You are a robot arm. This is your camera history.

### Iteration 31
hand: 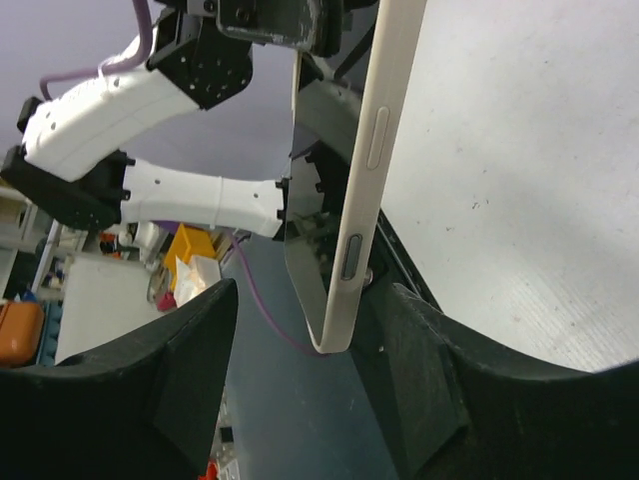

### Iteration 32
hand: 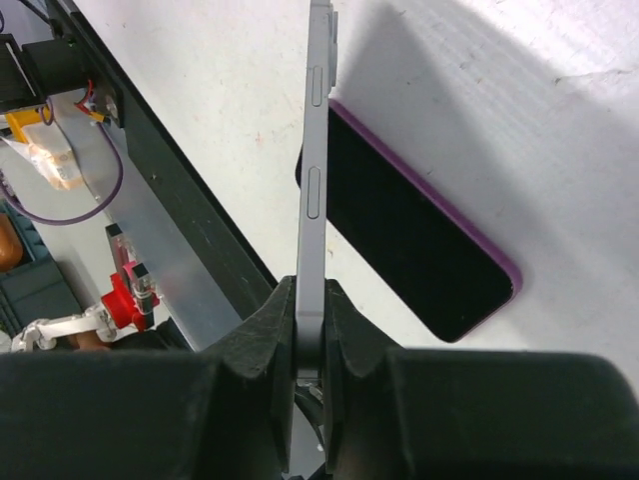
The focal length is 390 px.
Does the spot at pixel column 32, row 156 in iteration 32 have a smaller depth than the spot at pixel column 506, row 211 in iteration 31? No.
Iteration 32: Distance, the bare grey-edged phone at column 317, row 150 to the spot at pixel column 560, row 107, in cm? 8.8
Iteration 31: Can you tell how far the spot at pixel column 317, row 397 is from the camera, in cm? 61.0
